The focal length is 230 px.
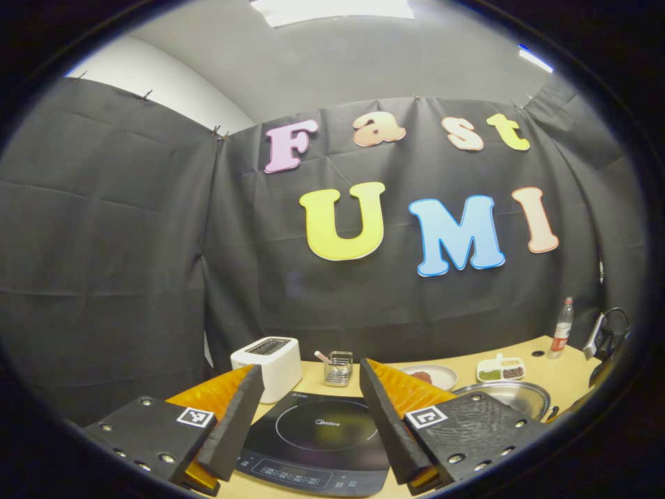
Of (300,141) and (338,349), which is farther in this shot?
(300,141)

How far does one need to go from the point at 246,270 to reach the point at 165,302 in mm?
402

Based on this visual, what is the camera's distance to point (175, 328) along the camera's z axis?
2.334ft

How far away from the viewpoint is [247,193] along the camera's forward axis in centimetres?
103.7

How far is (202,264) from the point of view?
0.955m

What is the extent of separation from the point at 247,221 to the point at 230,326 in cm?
57.1

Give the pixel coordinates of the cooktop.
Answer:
[319, 439]

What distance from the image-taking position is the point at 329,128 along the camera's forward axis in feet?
3.345

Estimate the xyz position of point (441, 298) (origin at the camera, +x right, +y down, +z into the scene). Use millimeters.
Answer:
(421, 209, 765)

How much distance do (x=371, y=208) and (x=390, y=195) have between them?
0.336 ft

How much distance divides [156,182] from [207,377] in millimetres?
1067

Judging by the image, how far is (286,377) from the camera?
1.784 feet

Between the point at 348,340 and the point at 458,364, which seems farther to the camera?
the point at 348,340

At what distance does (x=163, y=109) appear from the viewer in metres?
0.751

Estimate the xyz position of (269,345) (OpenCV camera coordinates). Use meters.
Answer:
(-0.190, 0.339, 0.613)

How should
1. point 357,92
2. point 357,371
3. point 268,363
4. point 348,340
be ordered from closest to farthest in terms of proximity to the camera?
point 268,363 → point 357,371 → point 348,340 → point 357,92

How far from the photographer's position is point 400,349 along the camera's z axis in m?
0.768

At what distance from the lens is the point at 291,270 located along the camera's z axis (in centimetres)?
90.4
